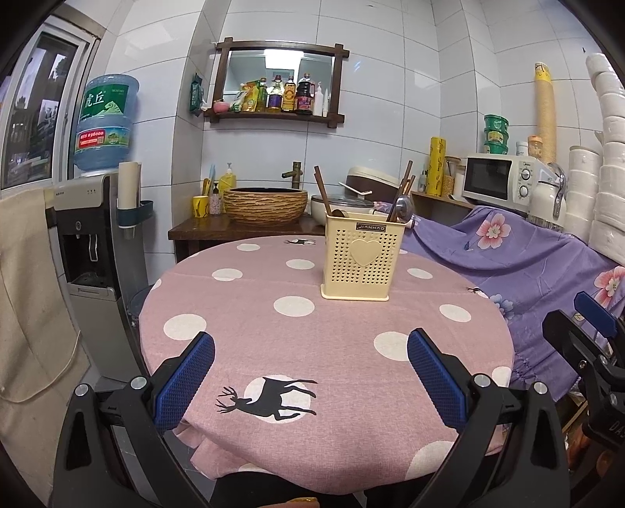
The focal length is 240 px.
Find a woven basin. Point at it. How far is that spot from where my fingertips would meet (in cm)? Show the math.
Where the fingertips would meet: pixel (311, 325), depth ≈ 13.1 cm
Woven basin: pixel (250, 205), depth ≈ 89.6 cm
Ahead = object depth − fingertip depth = 89.6 − 13.1 = 76.5 cm
Right of the fingertips ≈ -24.0 cm
Down from the fingertips ≈ -25.9 cm
Distance = √(ahead² + right² + down²) = √(76.5² + (-24.0)² + (-25.9)²) = 84.3 cm
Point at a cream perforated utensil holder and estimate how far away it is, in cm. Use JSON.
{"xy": [363, 244], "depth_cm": 40.7}
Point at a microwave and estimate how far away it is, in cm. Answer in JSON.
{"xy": [500, 180], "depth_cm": 78.5}
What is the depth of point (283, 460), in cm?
15.6
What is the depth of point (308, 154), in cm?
125.0
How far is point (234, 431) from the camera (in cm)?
17.7
